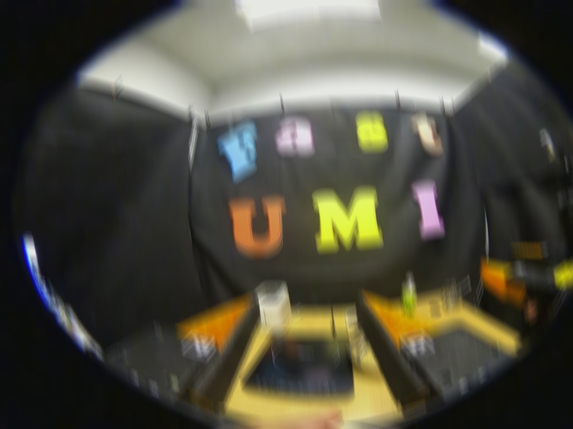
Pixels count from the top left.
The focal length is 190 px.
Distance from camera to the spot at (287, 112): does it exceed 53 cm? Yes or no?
yes
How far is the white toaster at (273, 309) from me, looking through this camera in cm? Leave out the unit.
60.3
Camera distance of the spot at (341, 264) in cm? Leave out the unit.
88.3
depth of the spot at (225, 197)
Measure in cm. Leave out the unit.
101.0
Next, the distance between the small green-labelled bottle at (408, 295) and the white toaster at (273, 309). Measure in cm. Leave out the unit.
49.8
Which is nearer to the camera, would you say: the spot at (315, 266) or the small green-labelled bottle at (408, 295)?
small green-labelled bottle at (408, 295)
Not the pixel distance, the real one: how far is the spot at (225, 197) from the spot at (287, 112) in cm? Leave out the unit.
68.3
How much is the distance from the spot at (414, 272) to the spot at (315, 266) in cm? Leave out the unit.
51.8
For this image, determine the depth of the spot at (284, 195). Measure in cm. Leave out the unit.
97.0
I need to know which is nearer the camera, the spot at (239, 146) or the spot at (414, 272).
spot at (414, 272)
